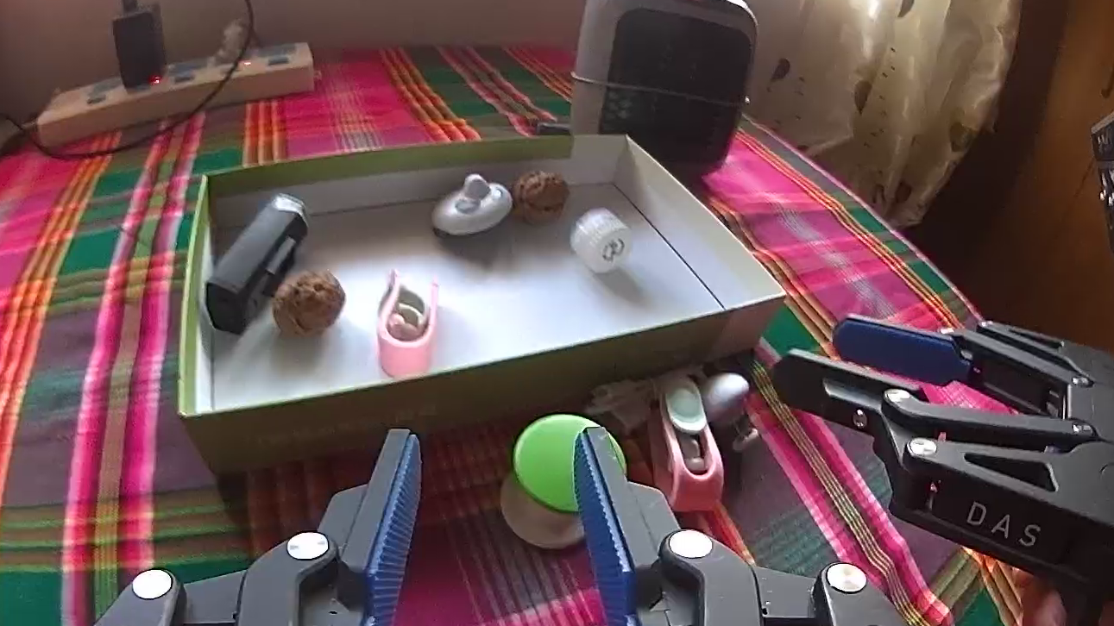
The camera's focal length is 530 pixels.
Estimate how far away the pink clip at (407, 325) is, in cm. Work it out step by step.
True size ≈ 2.2 cm
Edge pixels: (377, 322), (435, 329)
Size in pixels = √((435 - 377)² + (329 - 322)²) = 58 px
Distance from the camera = focal length × true size / size in pixels = 530 × 2.2 / 58 = 20.1 cm
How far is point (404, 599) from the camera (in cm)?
14.1
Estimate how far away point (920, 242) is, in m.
0.703
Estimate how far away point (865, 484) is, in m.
0.183
